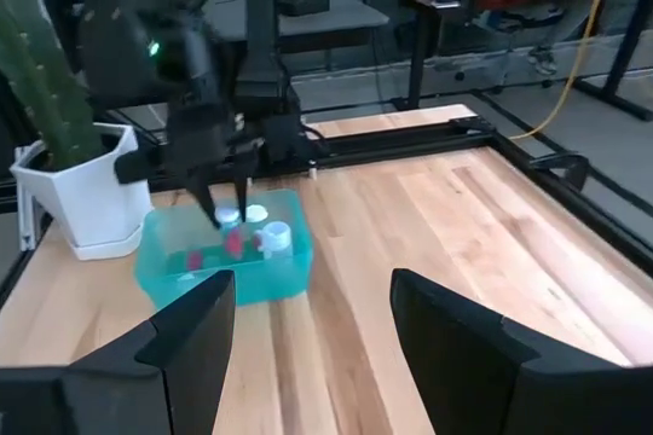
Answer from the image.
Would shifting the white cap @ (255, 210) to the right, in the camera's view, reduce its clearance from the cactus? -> no
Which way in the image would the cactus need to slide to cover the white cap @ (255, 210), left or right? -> right
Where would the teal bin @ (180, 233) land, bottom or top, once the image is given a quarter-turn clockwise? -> top
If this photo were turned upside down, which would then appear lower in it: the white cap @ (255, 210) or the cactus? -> the cactus
